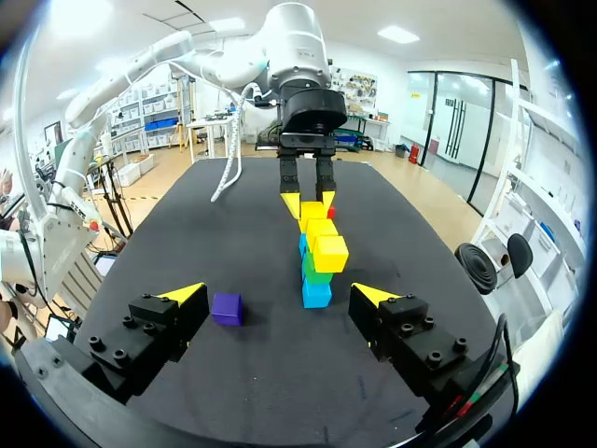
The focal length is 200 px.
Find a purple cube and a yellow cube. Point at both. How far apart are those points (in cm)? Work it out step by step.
Purple cube: pixel (227, 310), depth ≈ 19.1 cm
Yellow cube: pixel (330, 254), depth ≈ 19.2 cm
Offset in the image plane ≈ 12.6 cm
Depth offset = 19.2 − 19.1 = 0.1 cm
Straight-line distance = √(offset in the image plane² + depth offset²) = √(12.6² + 0.1²) = 12.6 cm
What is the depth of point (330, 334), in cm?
19.9
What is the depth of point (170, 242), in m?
0.313
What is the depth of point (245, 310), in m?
0.223
